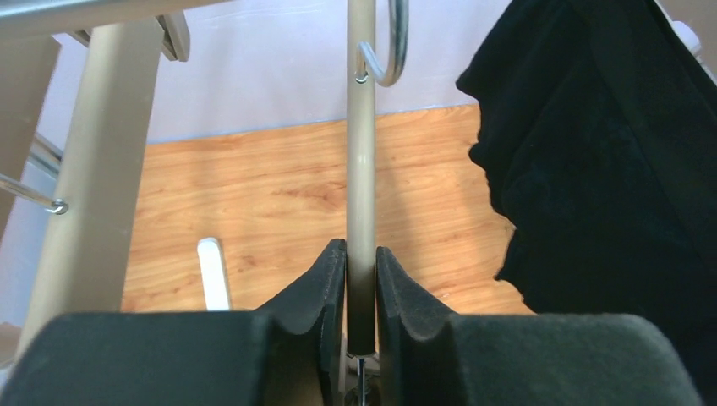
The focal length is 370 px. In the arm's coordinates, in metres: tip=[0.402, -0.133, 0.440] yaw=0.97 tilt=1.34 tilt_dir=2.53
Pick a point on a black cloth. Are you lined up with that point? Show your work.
Black cloth: pixel (586, 262)
Where the gripper would land, going straight down: (363, 252)
Gap right in the image ≈ 0.180 m
Gap up in the image ≈ 0.042 m (measured in the arm's xy plane; from this camera angle, the point appears below the landing spot)
Image right, in the arm's axes = (cos(yaw), sin(yaw)) = (cos(0.97), sin(0.97)) = (0.565, 0.825)
Image up, in the arm's axes = (-sin(yaw), cos(yaw)) = (-0.825, 0.565)
Move = gap right · image right + gap up · image up = 0.180 · (0.565, 0.825) + 0.042 · (-0.825, 0.565) = (0.067, 0.172) m
New position = tip + move = (0.402, -0.133) + (0.067, 0.172) = (0.469, 0.039) m
Distance to move = √(0.067² + 0.172²) = 0.185 m
Lined up (within 0.02 m)? 0.185 ≥ 0.02, so no
